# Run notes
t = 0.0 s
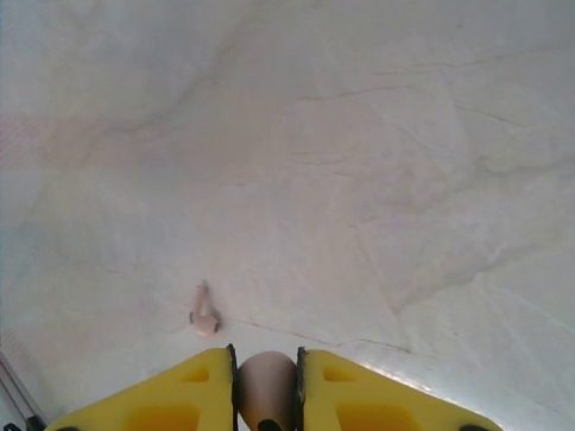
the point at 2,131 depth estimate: 23 in
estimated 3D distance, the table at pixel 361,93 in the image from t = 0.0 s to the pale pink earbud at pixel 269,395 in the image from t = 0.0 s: 6 in
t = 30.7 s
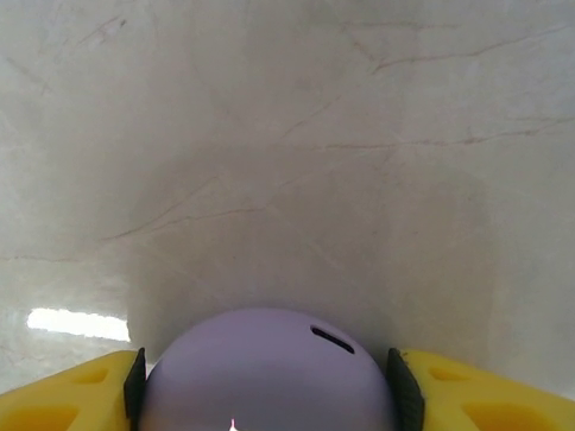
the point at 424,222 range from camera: 3 in
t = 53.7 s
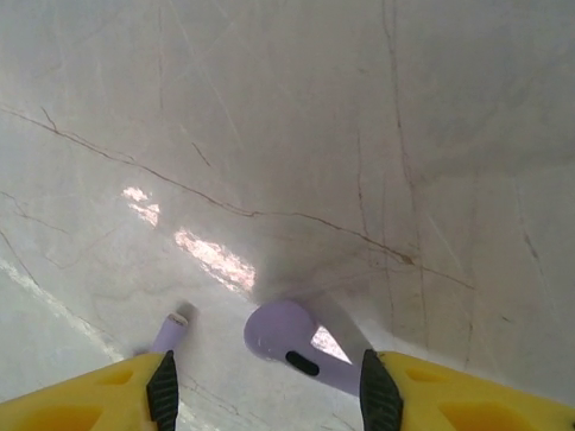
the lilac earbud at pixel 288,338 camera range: 5 in
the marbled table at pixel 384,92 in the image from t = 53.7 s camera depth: 4 in
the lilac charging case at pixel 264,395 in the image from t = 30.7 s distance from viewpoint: 3 in
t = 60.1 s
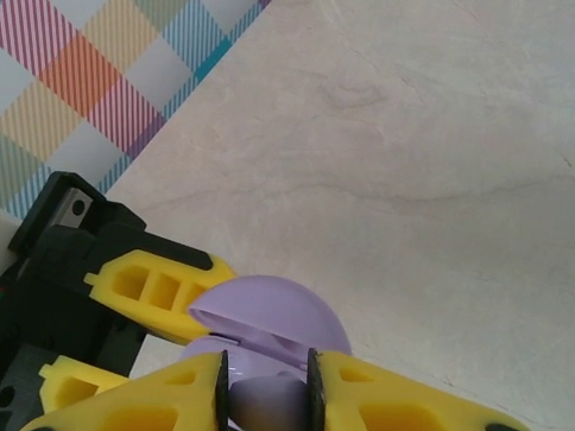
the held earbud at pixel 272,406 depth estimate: 4 in
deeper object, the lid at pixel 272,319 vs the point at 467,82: The point at 467,82
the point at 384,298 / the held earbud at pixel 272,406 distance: 12 in
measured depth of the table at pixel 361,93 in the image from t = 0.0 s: 8 in
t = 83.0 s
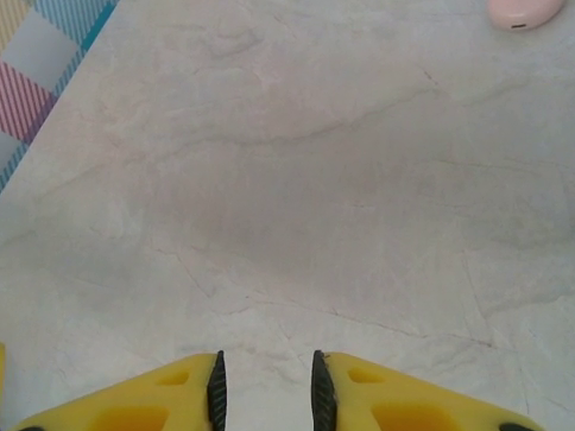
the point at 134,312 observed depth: 16 in
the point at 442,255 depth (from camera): 12 in
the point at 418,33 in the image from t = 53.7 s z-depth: 4 in
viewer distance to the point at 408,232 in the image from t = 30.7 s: 3 in
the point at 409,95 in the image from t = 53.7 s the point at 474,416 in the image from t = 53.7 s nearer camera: The point at 474,416 in the image from t = 53.7 s
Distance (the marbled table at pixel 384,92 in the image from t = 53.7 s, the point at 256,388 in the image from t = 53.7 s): 3 in
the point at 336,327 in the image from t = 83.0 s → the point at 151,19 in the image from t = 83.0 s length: 19 in
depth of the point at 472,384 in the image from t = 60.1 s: 13 in
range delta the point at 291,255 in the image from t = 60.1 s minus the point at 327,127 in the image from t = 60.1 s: -3 in
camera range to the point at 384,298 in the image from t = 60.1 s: 15 in
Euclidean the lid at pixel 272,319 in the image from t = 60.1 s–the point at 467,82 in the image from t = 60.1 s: 16 in
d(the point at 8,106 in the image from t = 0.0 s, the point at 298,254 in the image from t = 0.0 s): 20 in
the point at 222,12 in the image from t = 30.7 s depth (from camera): 3 in
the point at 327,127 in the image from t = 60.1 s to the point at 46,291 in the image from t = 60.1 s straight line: 16 in
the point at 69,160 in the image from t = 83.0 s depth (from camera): 22 in
